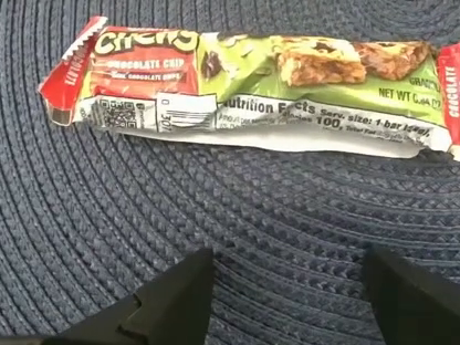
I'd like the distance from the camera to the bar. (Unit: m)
0.103 m
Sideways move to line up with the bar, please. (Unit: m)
0.007 m left
